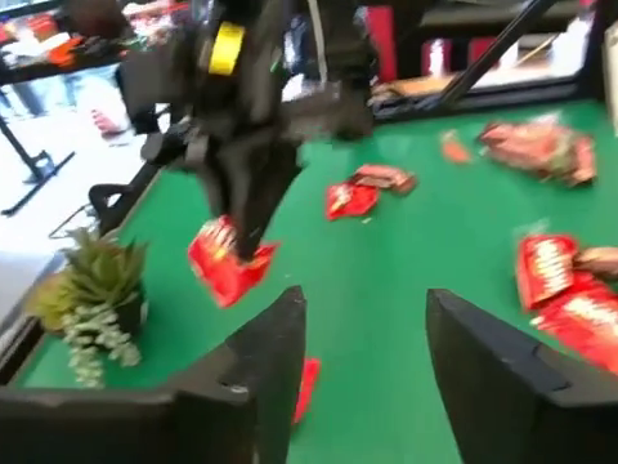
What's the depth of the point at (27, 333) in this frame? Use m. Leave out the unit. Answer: 0.463
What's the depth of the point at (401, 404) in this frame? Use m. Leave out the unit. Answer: 0.338
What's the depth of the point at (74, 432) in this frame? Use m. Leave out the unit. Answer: 0.036
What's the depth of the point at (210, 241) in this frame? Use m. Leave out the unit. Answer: 0.298
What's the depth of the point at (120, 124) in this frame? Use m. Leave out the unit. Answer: 3.098
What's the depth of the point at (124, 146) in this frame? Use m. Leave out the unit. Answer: 2.949
